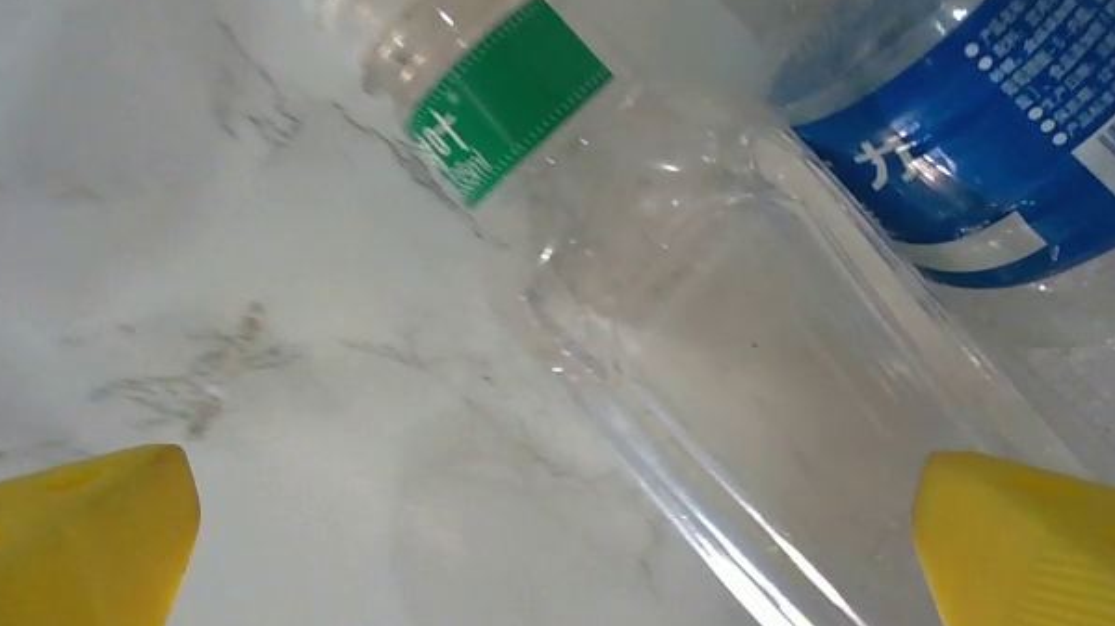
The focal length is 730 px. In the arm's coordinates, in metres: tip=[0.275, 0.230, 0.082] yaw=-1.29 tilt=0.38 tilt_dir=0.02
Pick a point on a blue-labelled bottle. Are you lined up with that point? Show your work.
Blue-labelled bottle: pixel (963, 108)
Going straight down, the gripper lands at: (526, 347)
Error right in the image: about 0.060 m
Error up in the image: about 0.048 m
Image right, in the arm's axes = (cos(yaw), sin(yaw)) = (cos(-1.29), sin(-1.29)) = (0.277, -0.961)
Image up, in the arm's axes = (-sin(yaw), cos(yaw)) = (0.961, 0.277)
Move = error right * image right + error up * image up = 0.060 * (0.277, -0.961) + 0.048 * (0.961, 0.277) = (0.063, -0.044) m
Goal = tip + move = (0.275, 0.230) + (0.063, -0.044) = (0.338, 0.186) m
Length of the move = sqrt(0.063^2 + (-0.044)^2) = 0.077 m
Lined up (within 0.02 m)? 0.077 >= 0.02, so no
